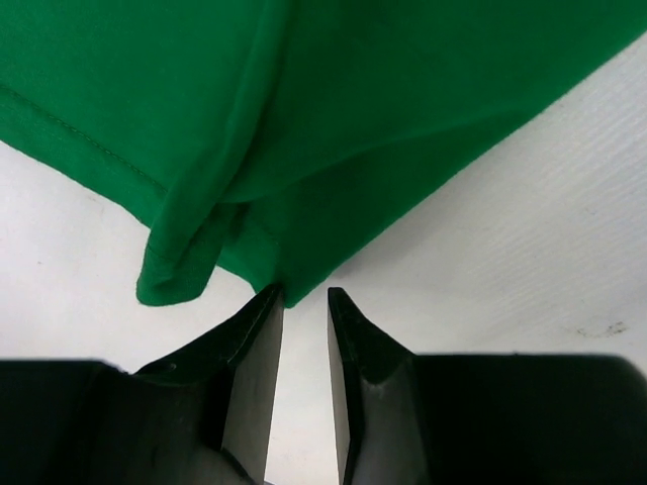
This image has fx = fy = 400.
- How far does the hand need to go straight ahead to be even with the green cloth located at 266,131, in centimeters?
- Approx. 1.8 cm
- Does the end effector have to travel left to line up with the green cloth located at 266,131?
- Yes
